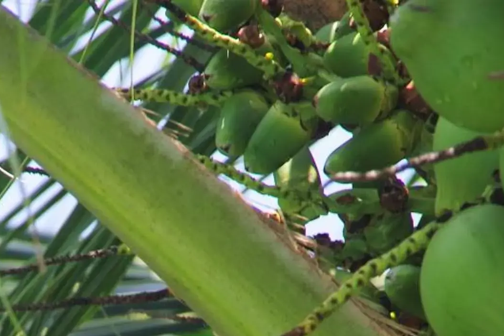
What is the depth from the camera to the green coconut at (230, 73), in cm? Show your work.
Opposite edges: (204, 72), (263, 72)
Physical size across the line of sight ≈ 5.5 cm
Size in pixels = 263 - 204 = 59 px
Focal length ≈ 3940 px
Distance = focal length * physical size / size in pixels = 3940 * 5.5 / 59 = 367.3 cm
